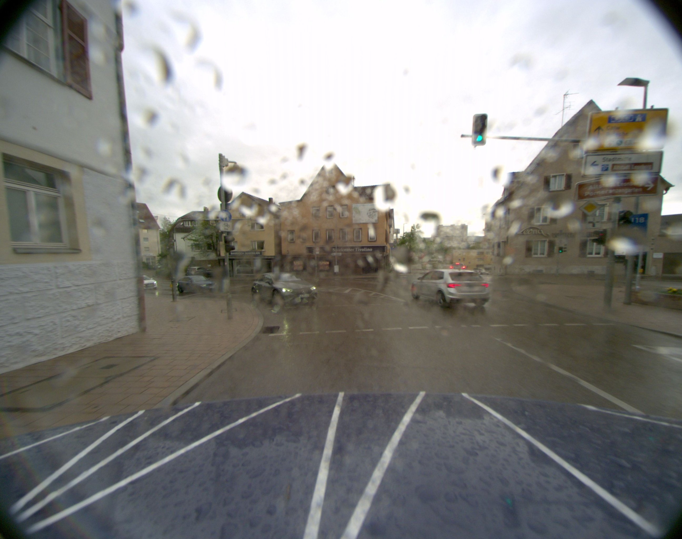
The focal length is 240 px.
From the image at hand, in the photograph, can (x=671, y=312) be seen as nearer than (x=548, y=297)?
Yes

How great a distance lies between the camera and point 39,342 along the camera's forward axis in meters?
3.98

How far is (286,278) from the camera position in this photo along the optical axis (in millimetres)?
12996

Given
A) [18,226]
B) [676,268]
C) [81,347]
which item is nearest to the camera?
[18,226]

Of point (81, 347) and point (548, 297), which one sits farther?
point (548, 297)

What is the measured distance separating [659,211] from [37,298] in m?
37.1

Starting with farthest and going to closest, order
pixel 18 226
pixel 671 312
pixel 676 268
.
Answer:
pixel 676 268
pixel 671 312
pixel 18 226

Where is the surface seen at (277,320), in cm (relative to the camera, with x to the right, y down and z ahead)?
(-219, 164, 808)

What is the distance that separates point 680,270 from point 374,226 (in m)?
27.2

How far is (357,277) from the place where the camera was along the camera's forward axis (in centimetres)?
2565

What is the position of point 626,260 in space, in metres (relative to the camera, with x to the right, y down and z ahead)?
(25.20, -1.04, 21.22)

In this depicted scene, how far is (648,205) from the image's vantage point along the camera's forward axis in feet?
68.7

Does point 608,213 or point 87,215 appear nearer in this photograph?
point 87,215

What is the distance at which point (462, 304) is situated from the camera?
25.6ft

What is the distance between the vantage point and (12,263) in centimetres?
366

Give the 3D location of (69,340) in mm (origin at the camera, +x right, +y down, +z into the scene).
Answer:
(-5064, 1274, 4440)

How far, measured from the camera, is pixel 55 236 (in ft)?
14.6

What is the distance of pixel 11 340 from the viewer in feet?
12.0

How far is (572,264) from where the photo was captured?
23086 mm

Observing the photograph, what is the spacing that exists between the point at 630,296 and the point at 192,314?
17739 millimetres

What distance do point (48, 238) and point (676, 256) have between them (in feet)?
125

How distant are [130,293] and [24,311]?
194 centimetres

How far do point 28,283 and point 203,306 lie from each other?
9037 millimetres
